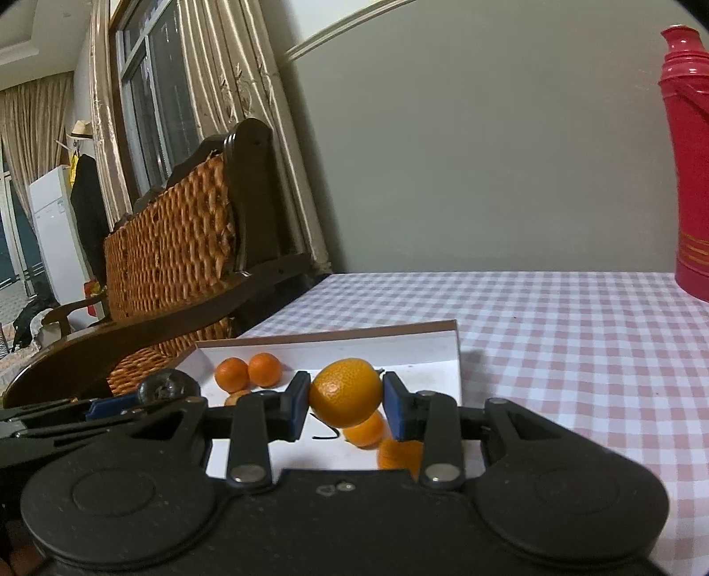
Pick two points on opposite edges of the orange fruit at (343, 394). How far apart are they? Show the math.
True size ≈ 3.0 cm
Edge pixels: (317, 416), (374, 369)
Size in pixels = sqrt((374 - 317)^2 + (416 - 369)^2) = 74 px
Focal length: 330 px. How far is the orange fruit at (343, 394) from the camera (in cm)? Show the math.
Depth = focal length * true size / size in pixels = 330 * 3.0 / 74 = 13.4 cm
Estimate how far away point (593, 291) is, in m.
0.351
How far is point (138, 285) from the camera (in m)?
1.094
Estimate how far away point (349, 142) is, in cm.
62.4
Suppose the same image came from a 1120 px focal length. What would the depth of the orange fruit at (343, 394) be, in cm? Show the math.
Depth = focal length * true size / size in pixels = 1120 * 3.0 / 74 = 45.4 cm
